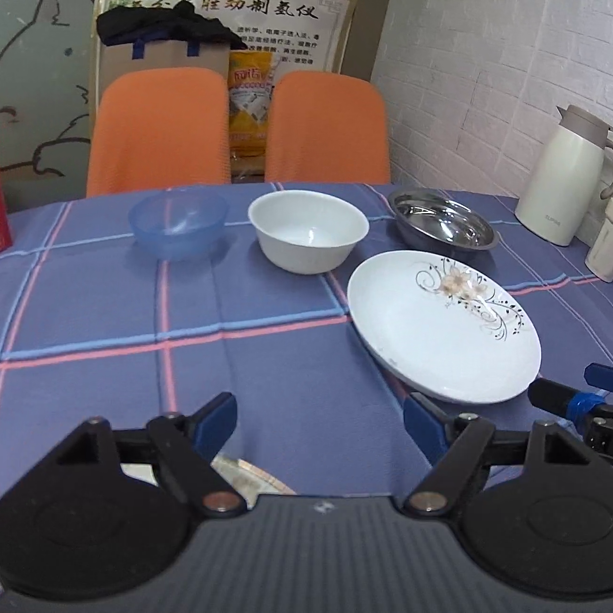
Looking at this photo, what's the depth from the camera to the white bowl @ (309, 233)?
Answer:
The depth is 14.6 in.
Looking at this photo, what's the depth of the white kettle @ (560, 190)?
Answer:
The depth is 19.1 in.
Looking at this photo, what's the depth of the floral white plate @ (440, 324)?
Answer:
The depth is 12.2 in.
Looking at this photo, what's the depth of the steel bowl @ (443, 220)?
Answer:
The depth is 16.9 in.
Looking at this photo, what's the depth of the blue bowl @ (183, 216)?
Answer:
The depth is 13.7 in.
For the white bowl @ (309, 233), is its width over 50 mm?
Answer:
yes
